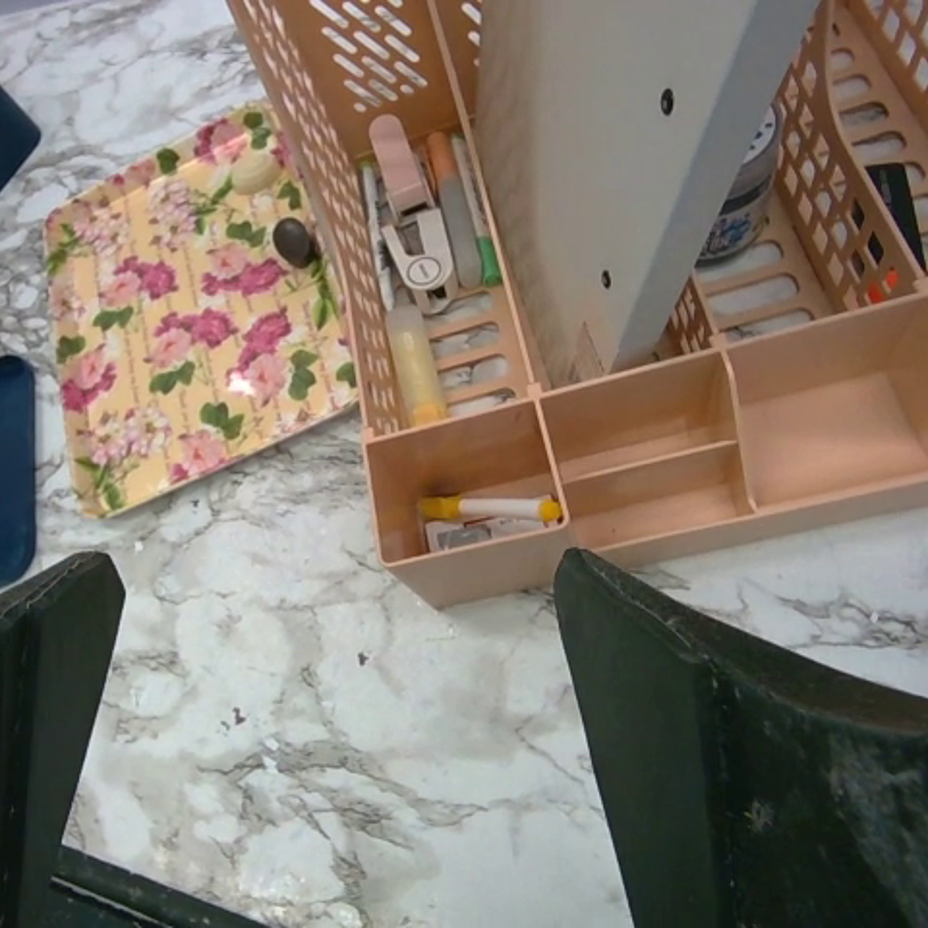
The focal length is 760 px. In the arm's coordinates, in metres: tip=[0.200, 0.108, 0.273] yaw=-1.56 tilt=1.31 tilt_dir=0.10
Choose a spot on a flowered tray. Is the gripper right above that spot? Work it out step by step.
Flowered tray: pixel (200, 348)
Going straight down, the gripper lands at: (524, 717)
Offset right in the image ≈ -0.196 m
Offset up in the image ≈ 0.252 m
Image right, in the arm's axes = (cos(yaw), sin(yaw)) = (cos(-1.56), sin(-1.56)) = (0.011, -1.000)
Image up, in the arm's axes = (-sin(yaw), cos(yaw)) = (1.000, 0.011)
Move = offset right × image right + offset up × image up = -0.196 × (0.011, -1.000) + 0.252 × (1.000, 0.011) = (0.250, 0.199) m
Goal = tip + move = (0.200, 0.108) + (0.250, 0.199) = (0.450, 0.307) m
Distance to move = √(0.250² + 0.199²) = 0.320 m
Lined up (within 0.02 m)? 0.320 ≥ 0.02, so no
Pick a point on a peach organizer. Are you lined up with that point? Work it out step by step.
Peach organizer: pixel (797, 397)
Going straight down, the gripper lands at: (524, 717)
Offset right in the image ≈ 0.149 m
Offset up in the image ≈ 0.137 m
Image right, in the arm's axes = (cos(yaw), sin(yaw)) = (cos(-1.56), sin(-1.56)) = (0.011, -1.000)
Image up, in the arm's axes = (-sin(yaw), cos(yaw)) = (1.000, 0.011)
Move = offset right × image right + offset up × image up = 0.149 × (0.011, -1.000) + 0.137 × (1.000, 0.011) = (0.139, -0.147) m
Goal = tip + move = (0.200, 0.108) + (0.139, -0.147) = (0.339, -0.039) m
Distance to move = √(0.139² + (-0.147)²) = 0.202 m
Lined up (within 0.02 m)? 0.202 ≥ 0.02, so no
